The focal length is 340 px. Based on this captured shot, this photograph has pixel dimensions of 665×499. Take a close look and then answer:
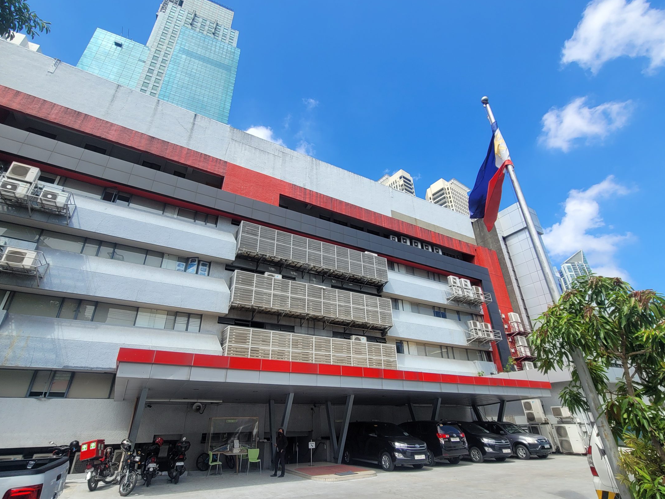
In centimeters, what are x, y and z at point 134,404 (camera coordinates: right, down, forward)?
(-844, 661, 1442)

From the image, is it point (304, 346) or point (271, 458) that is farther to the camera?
point (304, 346)

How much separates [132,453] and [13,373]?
279 inches

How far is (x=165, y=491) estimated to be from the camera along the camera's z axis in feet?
31.1

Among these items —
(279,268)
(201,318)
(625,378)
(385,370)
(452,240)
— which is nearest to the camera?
(625,378)

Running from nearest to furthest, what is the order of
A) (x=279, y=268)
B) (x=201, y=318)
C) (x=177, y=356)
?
(x=177, y=356)
(x=201, y=318)
(x=279, y=268)

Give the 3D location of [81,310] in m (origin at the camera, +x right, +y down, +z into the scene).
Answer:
(-10.87, 2.66, 14.64)

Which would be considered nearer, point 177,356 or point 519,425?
point 177,356

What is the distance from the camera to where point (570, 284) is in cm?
595

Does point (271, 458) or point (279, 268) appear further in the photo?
point (279, 268)

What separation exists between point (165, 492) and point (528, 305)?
33.9m

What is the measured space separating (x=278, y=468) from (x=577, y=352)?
1082cm

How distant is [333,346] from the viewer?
18.4m

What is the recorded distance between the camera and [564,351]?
19.8ft

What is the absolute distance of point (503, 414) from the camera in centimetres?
2383

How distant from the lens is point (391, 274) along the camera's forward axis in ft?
78.8

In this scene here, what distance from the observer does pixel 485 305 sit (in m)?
27.5

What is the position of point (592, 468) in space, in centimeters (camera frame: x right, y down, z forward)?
(442, 373, 584)

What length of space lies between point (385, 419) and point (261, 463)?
9857 mm

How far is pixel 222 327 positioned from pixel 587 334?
15.4m

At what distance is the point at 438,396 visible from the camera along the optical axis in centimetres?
1711

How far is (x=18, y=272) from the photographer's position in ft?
43.8

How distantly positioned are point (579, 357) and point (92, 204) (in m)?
19.1
